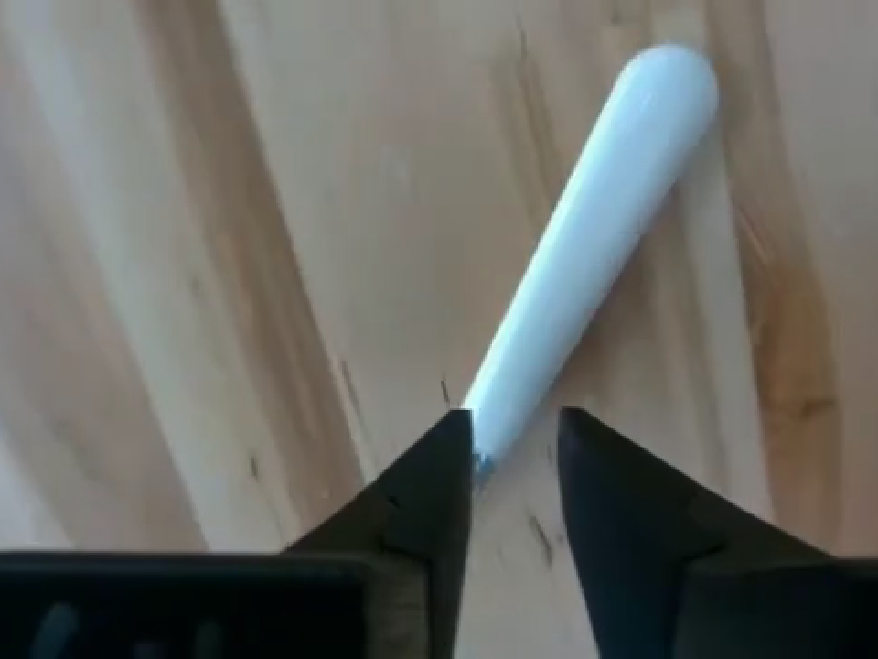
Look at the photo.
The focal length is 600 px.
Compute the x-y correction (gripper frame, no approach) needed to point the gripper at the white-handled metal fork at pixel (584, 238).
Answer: Right by 11 millimetres, then up by 34 millimetres.
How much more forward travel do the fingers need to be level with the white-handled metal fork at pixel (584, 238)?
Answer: 13 millimetres.
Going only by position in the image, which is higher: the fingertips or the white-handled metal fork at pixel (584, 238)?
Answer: The white-handled metal fork at pixel (584, 238).
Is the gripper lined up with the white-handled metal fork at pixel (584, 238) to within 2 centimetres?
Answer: No.
